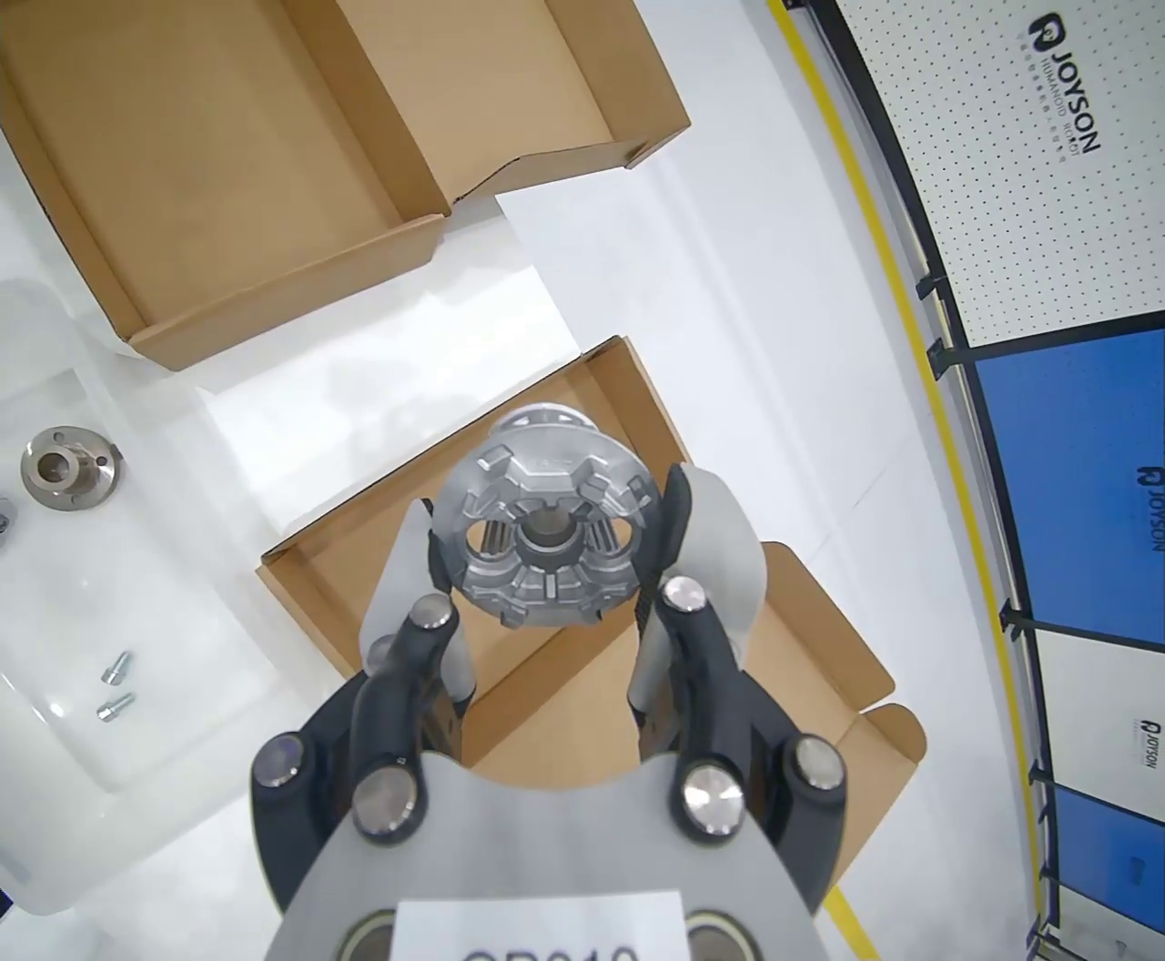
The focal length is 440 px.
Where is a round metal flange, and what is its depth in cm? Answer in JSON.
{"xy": [86, 465], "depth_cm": 26.5}
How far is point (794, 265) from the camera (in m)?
1.350
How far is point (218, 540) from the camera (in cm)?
31.0
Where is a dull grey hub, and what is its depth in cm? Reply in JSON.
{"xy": [548, 491], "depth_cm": 10.5}
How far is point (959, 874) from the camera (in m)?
1.708
